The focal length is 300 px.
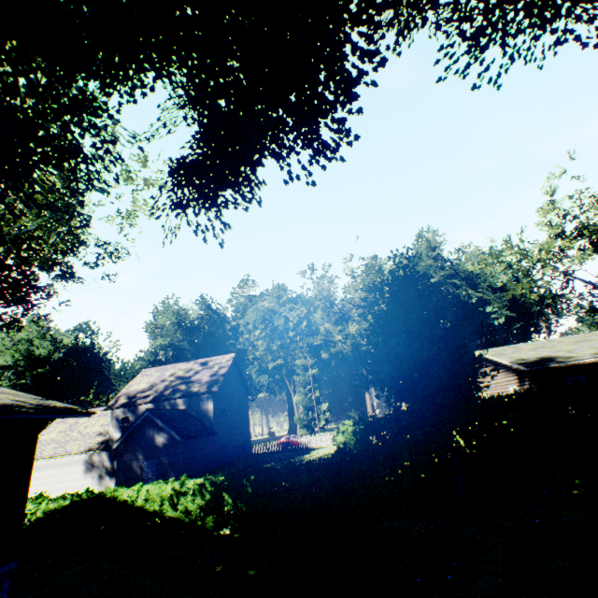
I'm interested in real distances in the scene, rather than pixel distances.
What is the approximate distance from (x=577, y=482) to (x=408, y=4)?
17.7 m

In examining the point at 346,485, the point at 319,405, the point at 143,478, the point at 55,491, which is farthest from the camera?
the point at 319,405

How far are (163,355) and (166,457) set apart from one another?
41.7 m

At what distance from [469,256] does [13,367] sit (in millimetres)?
96650

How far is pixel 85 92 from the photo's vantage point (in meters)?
9.40

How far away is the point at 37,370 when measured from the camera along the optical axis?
62625 millimetres

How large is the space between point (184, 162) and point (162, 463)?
20648mm

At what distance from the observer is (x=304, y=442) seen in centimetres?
3853

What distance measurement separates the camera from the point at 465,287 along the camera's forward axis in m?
64.8

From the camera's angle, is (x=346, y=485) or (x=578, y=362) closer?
(x=346, y=485)

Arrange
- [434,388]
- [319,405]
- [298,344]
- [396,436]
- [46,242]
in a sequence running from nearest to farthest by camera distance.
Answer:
1. [434,388]
2. [396,436]
3. [46,242]
4. [319,405]
5. [298,344]

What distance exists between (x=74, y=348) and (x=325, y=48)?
8238cm

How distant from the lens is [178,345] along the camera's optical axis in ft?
206

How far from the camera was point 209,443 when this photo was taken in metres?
25.3

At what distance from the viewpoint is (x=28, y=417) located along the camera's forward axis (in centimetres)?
744

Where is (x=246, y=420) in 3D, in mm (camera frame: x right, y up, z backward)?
(-6113, -14121, -34625)

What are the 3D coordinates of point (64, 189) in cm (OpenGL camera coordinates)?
(-1011, 474, -1291)

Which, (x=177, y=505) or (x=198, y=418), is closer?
(x=177, y=505)

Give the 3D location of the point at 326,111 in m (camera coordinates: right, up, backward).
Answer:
(0.82, 5.55, -8.86)

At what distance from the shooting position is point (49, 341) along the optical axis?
218 ft

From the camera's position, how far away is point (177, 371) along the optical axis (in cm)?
3269

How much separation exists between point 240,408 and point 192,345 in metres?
39.8
